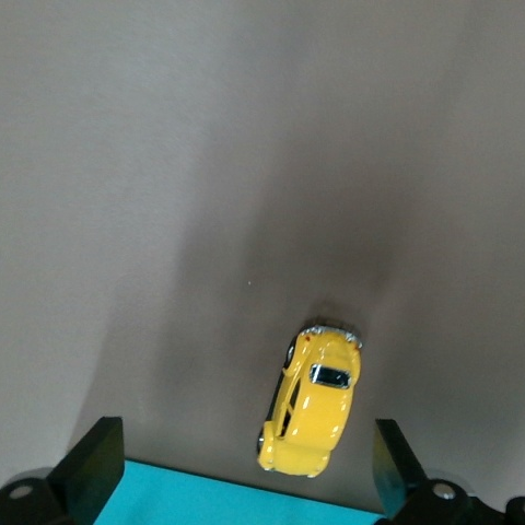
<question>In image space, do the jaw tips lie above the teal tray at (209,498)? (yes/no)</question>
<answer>yes</answer>
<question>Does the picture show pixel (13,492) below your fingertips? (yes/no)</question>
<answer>yes</answer>
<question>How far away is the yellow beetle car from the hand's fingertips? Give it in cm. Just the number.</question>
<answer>10</answer>
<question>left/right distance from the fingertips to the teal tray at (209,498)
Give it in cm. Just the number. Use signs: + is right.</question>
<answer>-3</answer>
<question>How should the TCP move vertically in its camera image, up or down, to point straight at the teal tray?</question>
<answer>down</answer>
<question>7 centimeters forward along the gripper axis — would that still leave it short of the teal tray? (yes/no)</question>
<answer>yes</answer>
